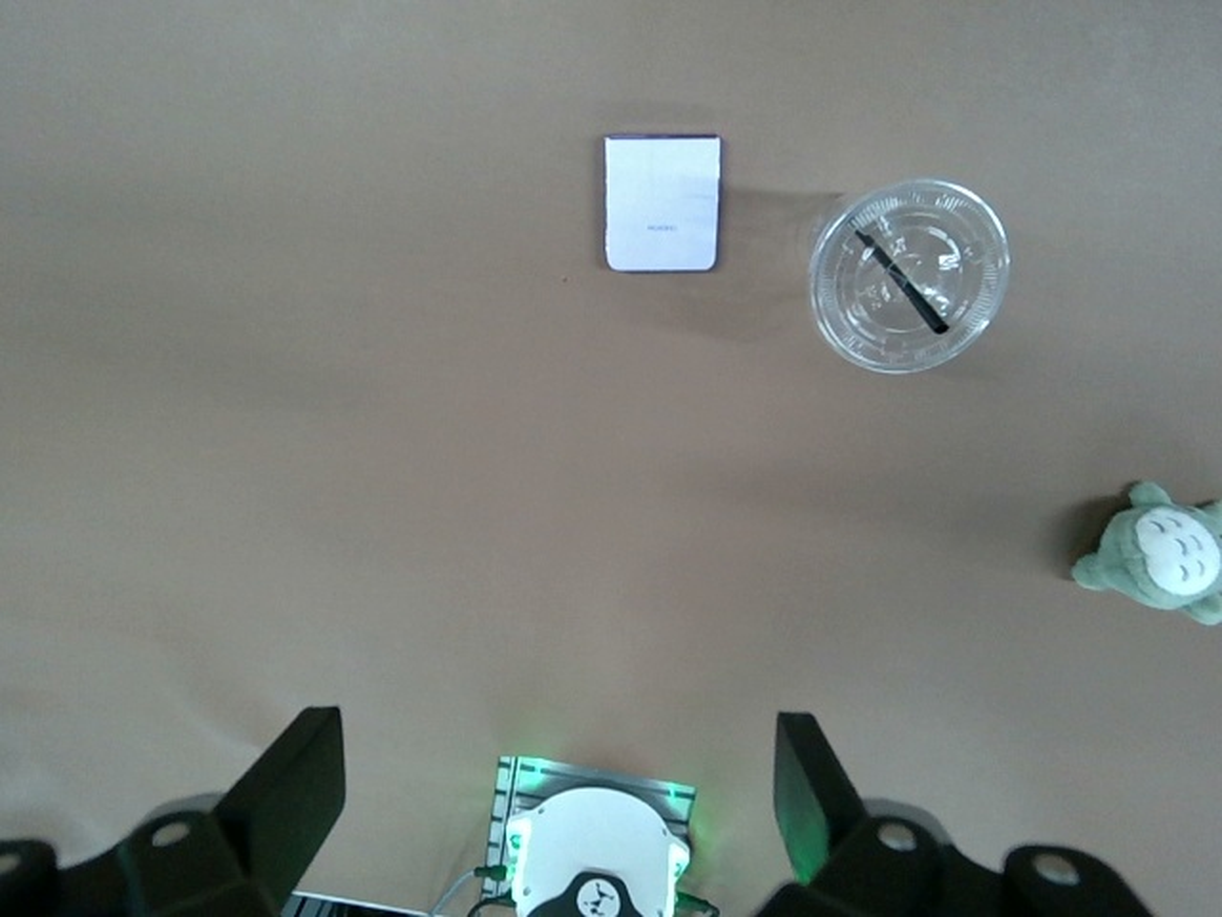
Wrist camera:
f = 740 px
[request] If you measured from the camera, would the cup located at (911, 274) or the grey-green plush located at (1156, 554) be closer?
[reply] the cup
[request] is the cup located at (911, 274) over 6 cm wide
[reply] yes
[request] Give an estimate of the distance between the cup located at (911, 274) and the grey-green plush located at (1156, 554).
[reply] 315 mm
